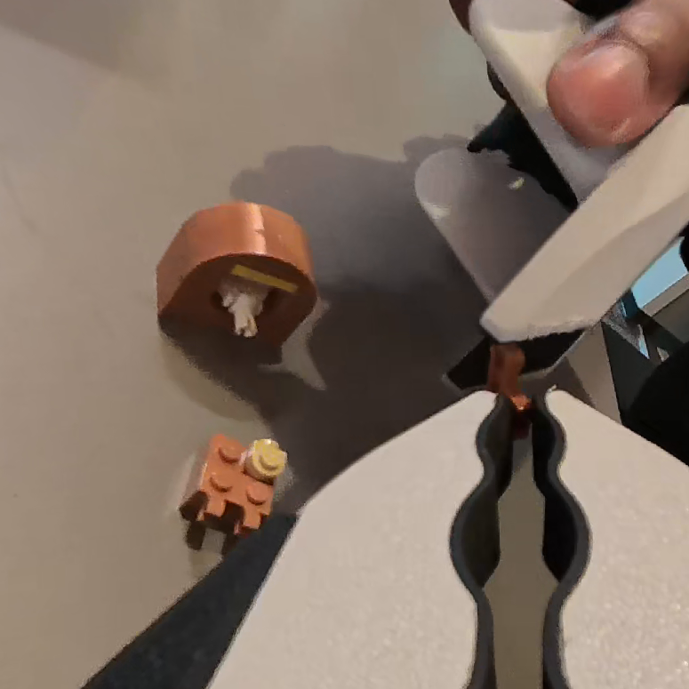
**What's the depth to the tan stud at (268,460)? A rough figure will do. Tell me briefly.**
That's 169 mm.

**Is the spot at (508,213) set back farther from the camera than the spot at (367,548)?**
yep

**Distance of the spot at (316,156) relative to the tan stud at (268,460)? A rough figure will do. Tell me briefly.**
Around 145 mm.

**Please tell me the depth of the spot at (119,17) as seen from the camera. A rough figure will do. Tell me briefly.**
About 260 mm from the camera.

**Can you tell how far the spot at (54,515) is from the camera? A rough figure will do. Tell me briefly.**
About 153 mm from the camera.

